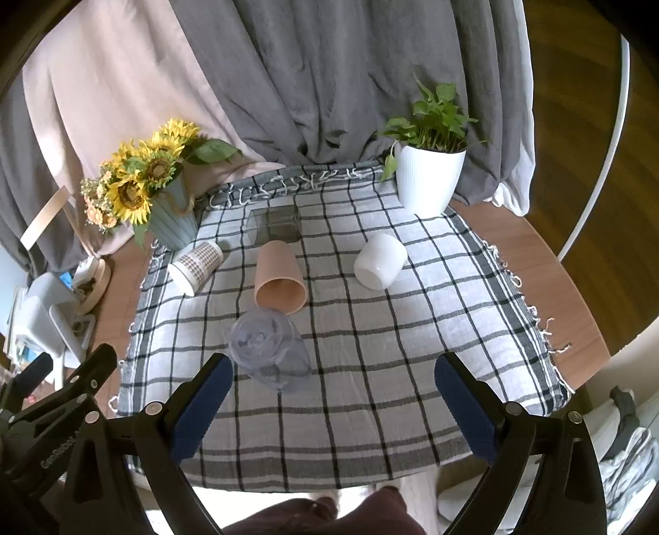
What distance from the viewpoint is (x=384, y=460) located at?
9.49 inches

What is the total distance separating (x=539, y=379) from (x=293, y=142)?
65.4 centimetres

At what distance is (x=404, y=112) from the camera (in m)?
0.478

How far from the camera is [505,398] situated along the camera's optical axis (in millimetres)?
259

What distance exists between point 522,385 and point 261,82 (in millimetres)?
676

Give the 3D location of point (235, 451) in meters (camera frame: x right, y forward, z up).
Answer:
(-0.125, 0.256, -0.217)

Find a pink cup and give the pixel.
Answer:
(280, 278)

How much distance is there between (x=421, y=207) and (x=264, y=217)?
0.329 meters

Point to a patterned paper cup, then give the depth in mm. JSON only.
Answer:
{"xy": [196, 266], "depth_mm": 394}

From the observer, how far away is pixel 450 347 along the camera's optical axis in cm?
32.0

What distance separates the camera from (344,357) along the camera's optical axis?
0.329 metres

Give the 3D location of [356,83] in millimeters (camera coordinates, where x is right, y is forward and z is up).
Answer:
(45, 375, 383)

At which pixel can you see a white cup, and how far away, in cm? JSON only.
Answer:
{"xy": [381, 261], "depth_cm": 35.3}

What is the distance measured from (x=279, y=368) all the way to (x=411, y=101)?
1.907 feet

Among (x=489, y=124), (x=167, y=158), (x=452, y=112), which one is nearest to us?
(x=452, y=112)

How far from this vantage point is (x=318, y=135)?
51.0 cm

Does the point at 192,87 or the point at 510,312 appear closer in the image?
the point at 510,312

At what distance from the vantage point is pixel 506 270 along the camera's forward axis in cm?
38.2

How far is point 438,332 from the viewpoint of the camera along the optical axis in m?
0.337

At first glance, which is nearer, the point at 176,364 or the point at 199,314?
the point at 176,364
